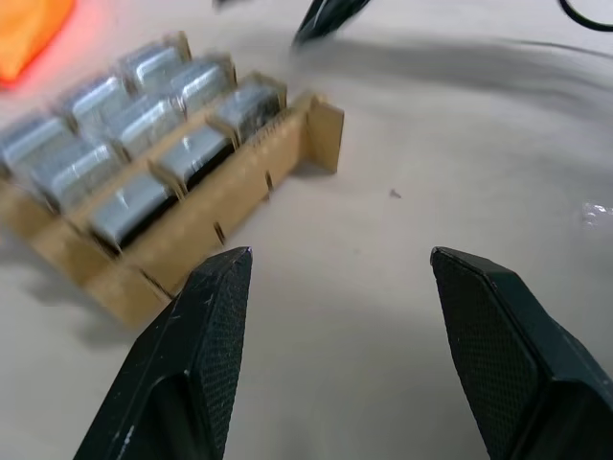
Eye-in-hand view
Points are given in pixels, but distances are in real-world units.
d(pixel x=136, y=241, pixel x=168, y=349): 5.2 in.
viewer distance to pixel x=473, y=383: 3.1 in.
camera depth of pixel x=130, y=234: 7.2 in.
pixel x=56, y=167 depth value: 7.5 in.
